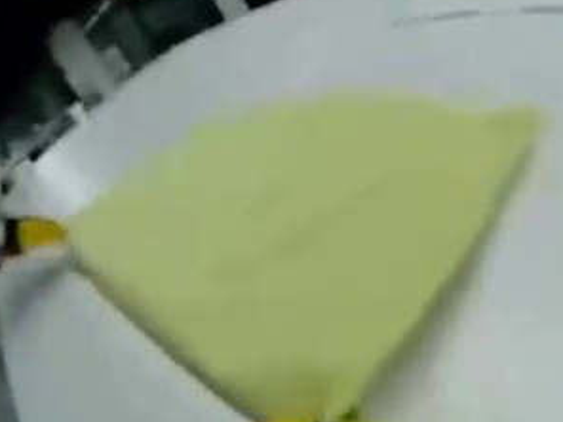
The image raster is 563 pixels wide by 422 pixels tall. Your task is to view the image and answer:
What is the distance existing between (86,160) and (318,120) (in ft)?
1.957

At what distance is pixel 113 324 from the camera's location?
0.816 ft

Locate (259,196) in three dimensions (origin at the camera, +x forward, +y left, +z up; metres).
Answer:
(0.249, 0.014, 0.009)

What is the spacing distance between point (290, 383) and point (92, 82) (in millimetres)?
6377

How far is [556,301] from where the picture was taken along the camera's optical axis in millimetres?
119

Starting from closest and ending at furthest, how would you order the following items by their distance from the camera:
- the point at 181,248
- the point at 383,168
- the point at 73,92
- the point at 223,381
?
the point at 223,381 → the point at 383,168 → the point at 181,248 → the point at 73,92

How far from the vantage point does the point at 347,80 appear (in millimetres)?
373

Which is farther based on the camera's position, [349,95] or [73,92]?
[73,92]

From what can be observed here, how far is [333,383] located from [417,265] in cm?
5.7

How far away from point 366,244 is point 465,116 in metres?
0.124

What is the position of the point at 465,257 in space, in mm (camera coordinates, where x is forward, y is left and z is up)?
(152, -75, -19)

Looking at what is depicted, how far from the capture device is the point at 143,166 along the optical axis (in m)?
0.468

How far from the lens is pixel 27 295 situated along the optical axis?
377 mm

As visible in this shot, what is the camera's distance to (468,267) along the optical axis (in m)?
0.150

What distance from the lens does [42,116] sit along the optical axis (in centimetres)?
505.5

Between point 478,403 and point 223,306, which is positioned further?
point 223,306

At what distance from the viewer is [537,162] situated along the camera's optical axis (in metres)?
0.175

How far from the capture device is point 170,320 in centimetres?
21.1

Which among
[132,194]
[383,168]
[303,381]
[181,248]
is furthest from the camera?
[132,194]

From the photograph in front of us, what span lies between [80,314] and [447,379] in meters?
0.271

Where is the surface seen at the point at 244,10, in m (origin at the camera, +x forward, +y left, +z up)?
(2.911, 0.321, 1.609)

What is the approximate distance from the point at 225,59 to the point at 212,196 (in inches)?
22.69

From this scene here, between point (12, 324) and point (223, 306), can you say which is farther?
point (12, 324)
